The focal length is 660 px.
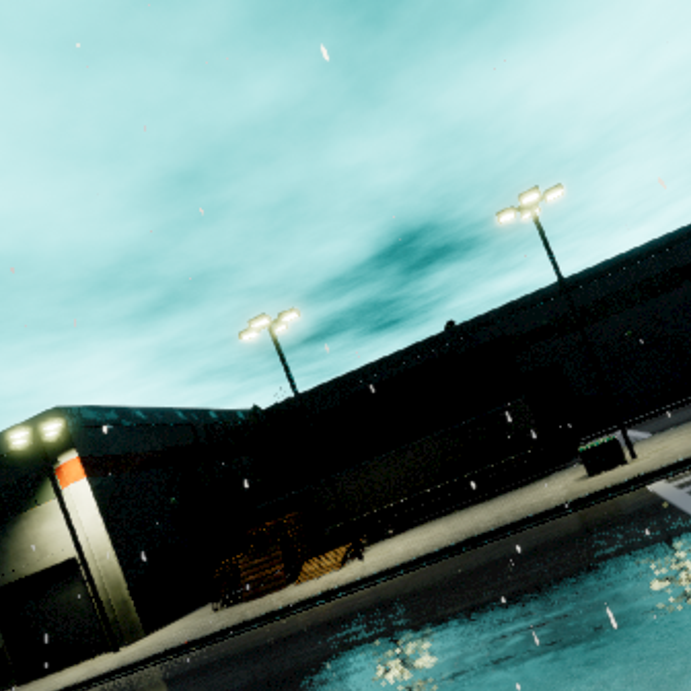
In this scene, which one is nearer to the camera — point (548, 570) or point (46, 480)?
point (548, 570)

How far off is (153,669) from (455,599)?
1193cm

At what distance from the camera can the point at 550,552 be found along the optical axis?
13795 mm

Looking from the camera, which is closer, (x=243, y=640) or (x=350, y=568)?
(x=243, y=640)

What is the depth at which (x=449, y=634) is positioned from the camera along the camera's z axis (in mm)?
10598

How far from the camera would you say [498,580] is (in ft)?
42.8

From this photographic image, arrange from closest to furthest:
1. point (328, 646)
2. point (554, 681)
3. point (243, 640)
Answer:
point (554, 681), point (328, 646), point (243, 640)

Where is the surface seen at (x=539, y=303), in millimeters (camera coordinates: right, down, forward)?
(13880, -2693, 46277)

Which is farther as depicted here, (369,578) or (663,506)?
(369,578)

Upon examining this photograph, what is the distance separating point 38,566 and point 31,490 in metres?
3.46

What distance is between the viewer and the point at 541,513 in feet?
59.8

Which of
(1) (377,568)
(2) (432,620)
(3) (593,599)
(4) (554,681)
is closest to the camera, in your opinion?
(4) (554,681)

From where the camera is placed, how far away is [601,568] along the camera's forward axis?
1081 cm

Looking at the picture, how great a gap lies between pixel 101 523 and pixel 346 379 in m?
23.7

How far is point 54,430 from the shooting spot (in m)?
29.3

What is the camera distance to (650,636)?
7086 mm

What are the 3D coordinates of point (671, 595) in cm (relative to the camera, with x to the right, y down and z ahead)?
(441, 340, 814)

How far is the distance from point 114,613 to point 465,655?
24.2 metres

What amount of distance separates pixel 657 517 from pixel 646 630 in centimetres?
637

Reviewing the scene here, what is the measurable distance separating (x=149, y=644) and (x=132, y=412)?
13572 mm

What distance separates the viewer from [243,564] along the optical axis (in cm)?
2680

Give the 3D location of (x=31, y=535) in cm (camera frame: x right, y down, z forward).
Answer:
(-1409, 886, 3041)

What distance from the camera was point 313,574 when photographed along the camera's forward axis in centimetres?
2435
